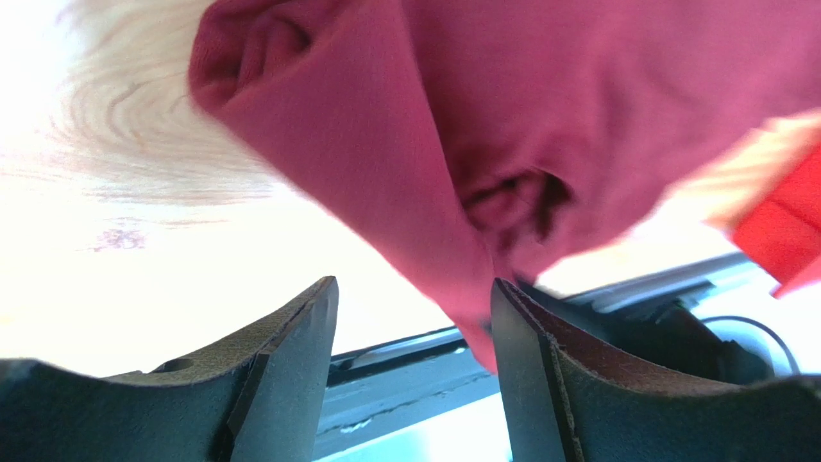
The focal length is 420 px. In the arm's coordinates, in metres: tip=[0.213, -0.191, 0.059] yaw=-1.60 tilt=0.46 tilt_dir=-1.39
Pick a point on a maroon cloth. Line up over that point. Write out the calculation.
Maroon cloth: pixel (489, 126)
Going straight down, the gripper lands at: (377, 224)
Gap right in the picture: about 0.060 m
Gap up in the picture: about 0.024 m
Picture right, in the arm's axes = (cos(yaw), sin(yaw)) = (cos(-1.60), sin(-1.60)) = (-0.029, -1.000)
Picture up, in the arm's axes = (-sin(yaw), cos(yaw)) = (1.000, -0.029)
Move = gap right * picture right + gap up * picture up = 0.060 * (-0.029, -1.000) + 0.024 * (1.000, -0.029) = (0.022, -0.061) m
Goal = tip + move = (0.213, -0.191) + (0.022, -0.061) = (0.235, -0.252) m
Distance to move = sqrt(0.022^2 + (-0.061)^2) = 0.065 m
Lined up before the move (within 0.02 m)? 0.065 >= 0.02, so no
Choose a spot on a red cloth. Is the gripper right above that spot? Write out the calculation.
Red cloth: pixel (777, 235)
Going straight down, the gripper lands at: (377, 224)
Gap right in the picture: about 0.393 m
Gap up in the picture: about -0.155 m
Picture right, in the arm's axes = (cos(yaw), sin(yaw)) = (cos(-1.60), sin(-1.60)) = (-0.029, -1.000)
Picture up, in the arm's axes = (-sin(yaw), cos(yaw)) = (1.000, -0.029)
Move = gap right * picture right + gap up * picture up = 0.393 * (-0.029, -1.000) + (-0.155) * (1.000, -0.029) = (-0.166, -0.389) m
Goal = tip + move = (0.213, -0.191) + (-0.166, -0.389) = (0.047, -0.580) m
Distance to move = sqrt((-0.166)^2 + (-0.389)^2) = 0.423 m
Lined up (within 0.02 m)? 0.423 >= 0.02, so no
